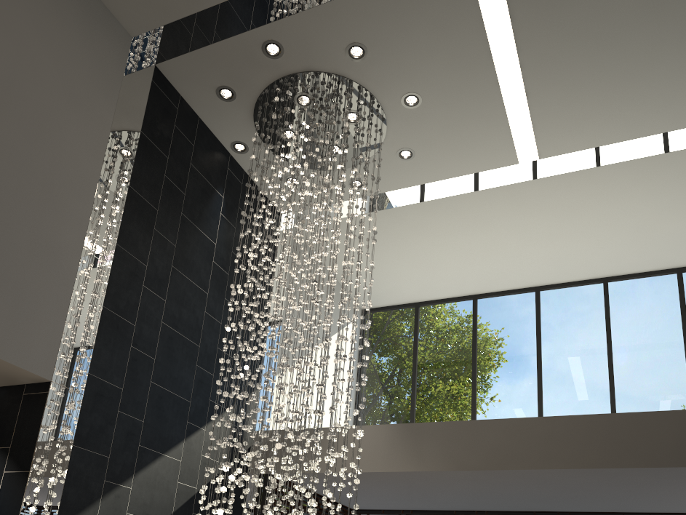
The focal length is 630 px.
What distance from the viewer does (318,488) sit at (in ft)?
23.0

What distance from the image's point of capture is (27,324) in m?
4.21

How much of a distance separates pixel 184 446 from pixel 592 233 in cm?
535

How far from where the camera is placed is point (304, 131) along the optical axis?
648 centimetres

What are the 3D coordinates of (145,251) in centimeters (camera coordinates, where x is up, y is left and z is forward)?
(4, 168, 548)

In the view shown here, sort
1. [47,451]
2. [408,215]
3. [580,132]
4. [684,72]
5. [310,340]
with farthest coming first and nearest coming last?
[408,215] > [580,132] > [684,72] > [310,340] > [47,451]

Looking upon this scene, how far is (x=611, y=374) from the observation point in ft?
25.8

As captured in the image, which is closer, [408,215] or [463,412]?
[408,215]

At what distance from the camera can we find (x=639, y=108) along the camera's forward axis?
6135 millimetres

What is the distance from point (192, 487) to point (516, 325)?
5.18 metres

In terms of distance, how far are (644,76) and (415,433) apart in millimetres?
3698

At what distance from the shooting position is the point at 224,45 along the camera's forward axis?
5903mm

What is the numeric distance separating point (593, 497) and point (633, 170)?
3406 mm

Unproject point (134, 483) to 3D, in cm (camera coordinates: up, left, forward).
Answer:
(-178, 168, 476)

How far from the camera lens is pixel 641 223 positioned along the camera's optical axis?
754cm

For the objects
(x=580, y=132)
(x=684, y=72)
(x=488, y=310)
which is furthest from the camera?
(x=488, y=310)

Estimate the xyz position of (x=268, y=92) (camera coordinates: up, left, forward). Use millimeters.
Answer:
(1475, 696, 6300)

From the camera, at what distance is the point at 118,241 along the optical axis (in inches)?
205

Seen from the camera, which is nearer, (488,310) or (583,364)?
(583,364)

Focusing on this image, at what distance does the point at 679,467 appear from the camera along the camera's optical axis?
5.00 metres

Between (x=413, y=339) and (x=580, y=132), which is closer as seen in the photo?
(x=580, y=132)

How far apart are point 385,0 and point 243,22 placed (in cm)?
117

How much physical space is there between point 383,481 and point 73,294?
3663 millimetres
